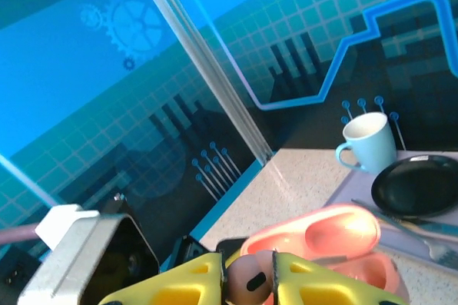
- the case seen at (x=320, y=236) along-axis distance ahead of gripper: 3.0 centimeters.
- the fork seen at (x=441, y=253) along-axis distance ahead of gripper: 24.1 centimeters.
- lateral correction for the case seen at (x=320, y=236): Right.
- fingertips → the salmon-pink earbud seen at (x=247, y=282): 0.5 centimeters.
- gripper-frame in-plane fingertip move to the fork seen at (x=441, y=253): 26.7 centimeters right, 22.5 centimeters down.
